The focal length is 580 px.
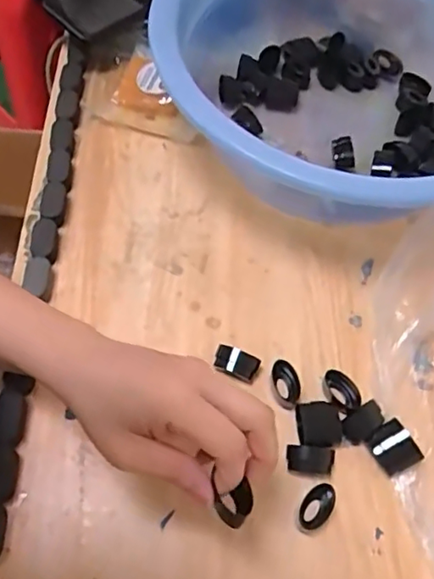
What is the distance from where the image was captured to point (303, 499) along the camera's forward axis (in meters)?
0.400

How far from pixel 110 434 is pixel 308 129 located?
40.9cm

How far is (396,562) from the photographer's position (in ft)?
1.276

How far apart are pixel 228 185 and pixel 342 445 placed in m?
0.259

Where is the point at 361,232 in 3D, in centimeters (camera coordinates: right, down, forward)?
(13.1, -5.1, 52.8)

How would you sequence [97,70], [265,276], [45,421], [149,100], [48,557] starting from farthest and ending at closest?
[97,70] > [149,100] > [265,276] > [45,421] > [48,557]

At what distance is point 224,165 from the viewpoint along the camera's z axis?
1.849 ft

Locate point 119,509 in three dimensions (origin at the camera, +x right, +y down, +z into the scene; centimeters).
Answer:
(-6.6, 15.0, 39.2)

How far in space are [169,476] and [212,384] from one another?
0.186 feet

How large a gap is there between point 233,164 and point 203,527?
1.069 ft

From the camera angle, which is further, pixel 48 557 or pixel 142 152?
pixel 142 152

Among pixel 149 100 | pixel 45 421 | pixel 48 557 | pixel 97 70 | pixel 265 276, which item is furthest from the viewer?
pixel 97 70

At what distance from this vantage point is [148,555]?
1.244 feet

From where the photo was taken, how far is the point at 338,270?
51.2 centimetres

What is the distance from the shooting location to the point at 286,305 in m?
0.484

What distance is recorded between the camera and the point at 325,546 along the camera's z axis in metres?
0.389

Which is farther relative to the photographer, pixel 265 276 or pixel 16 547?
pixel 265 276

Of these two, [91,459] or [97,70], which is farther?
[97,70]

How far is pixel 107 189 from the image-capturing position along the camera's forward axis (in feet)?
1.759

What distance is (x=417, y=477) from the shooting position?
0.419m

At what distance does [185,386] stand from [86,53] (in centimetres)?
43.1

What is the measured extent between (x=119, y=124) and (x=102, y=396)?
1.117ft

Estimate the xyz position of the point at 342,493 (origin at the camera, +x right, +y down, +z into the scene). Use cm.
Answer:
(8.9, 14.5, 40.5)
